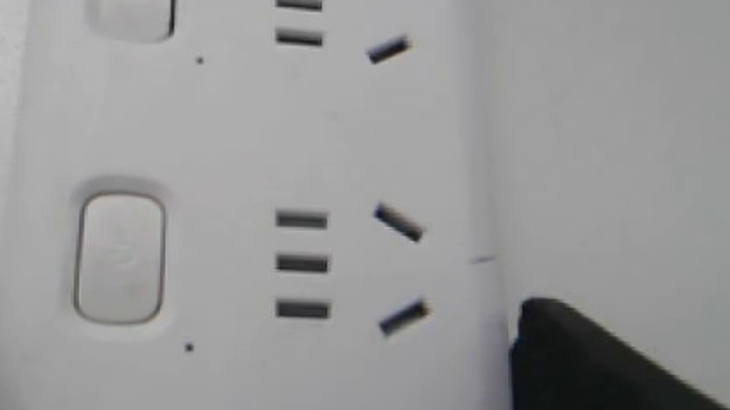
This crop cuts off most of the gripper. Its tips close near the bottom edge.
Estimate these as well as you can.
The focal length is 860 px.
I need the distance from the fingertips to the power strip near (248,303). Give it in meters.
0.014m
